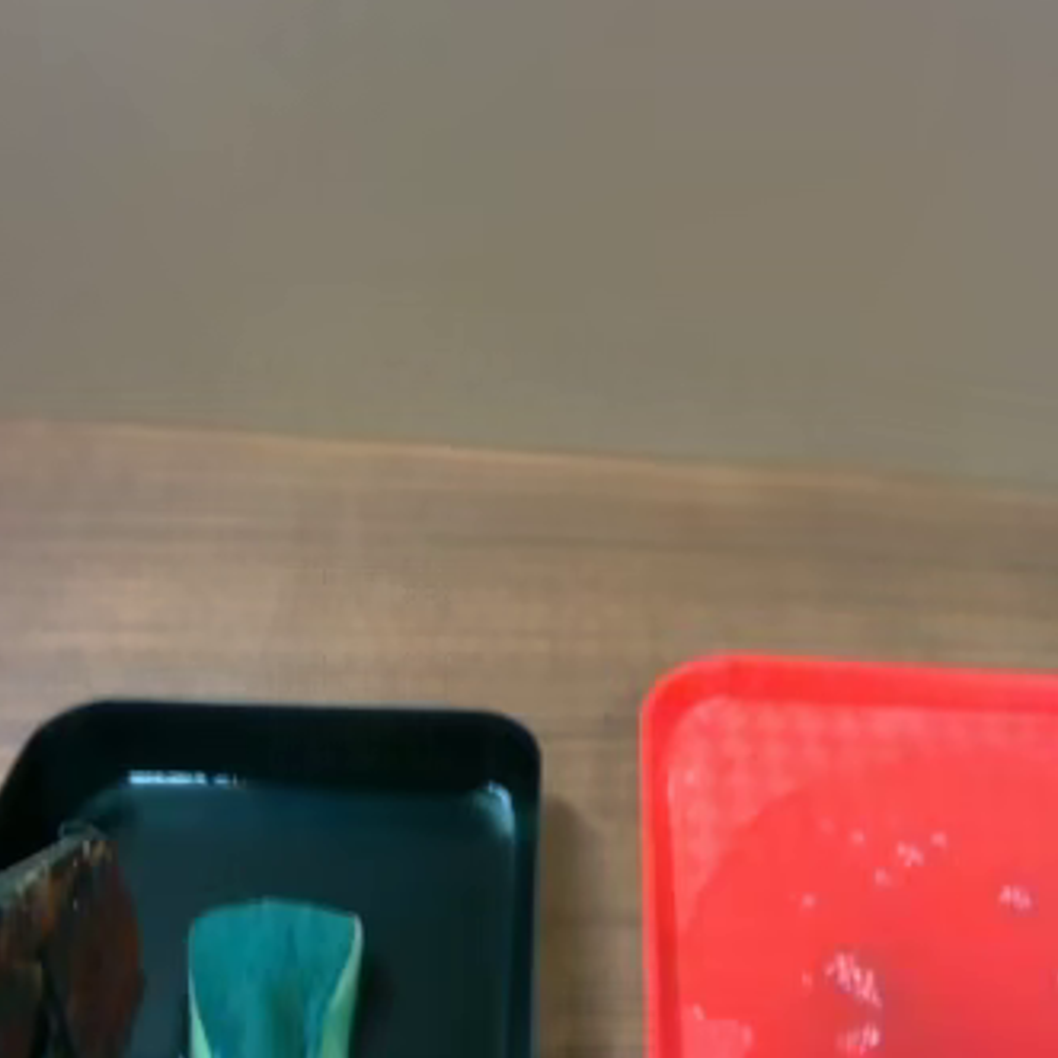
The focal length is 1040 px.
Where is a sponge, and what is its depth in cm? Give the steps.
Pixel: (276, 995)
Edges: (188, 996), (354, 999)
Size in pixels = √((354 − 188)² + (999 − 996)²) = 166 px
Physical size ≈ 4.9 cm
Distance = focal length × physical size ÷ size in pixels = 1040 × 4.9 ÷ 166 = 30.7 cm
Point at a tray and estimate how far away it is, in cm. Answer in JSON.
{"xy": [276, 739], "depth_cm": 39.8}
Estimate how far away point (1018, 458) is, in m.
0.670
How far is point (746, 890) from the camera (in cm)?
39.3
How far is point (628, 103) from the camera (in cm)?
52.5
